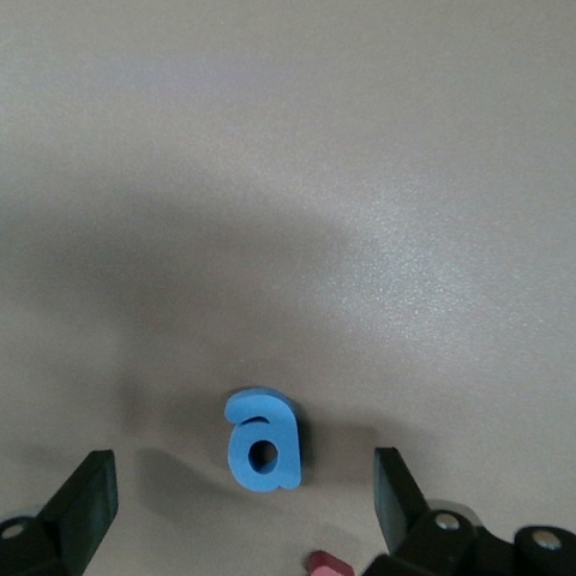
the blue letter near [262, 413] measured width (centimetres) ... 2.2
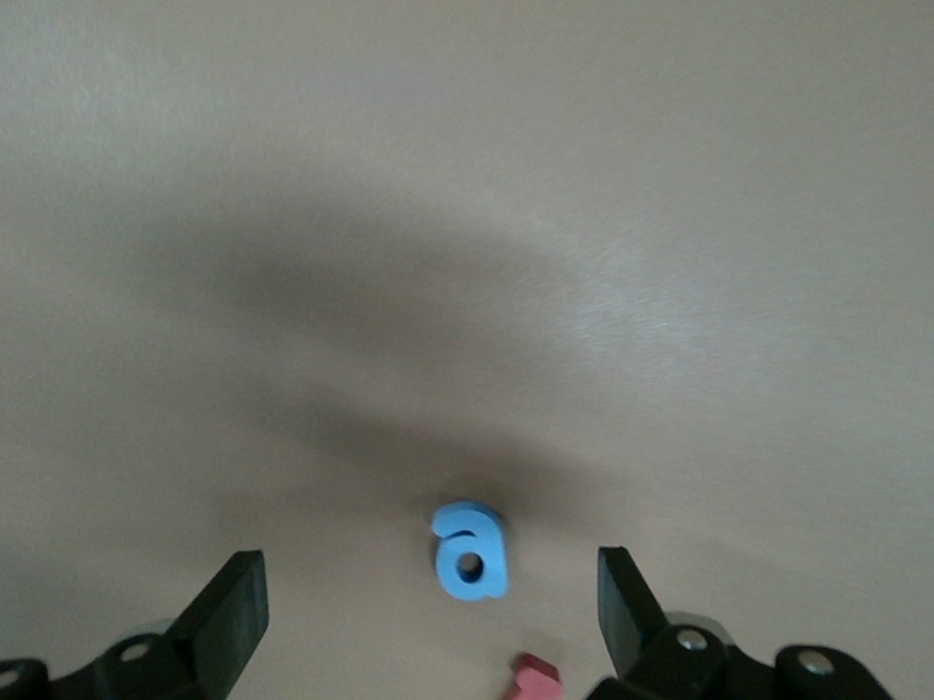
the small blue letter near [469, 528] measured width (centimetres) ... 2.3
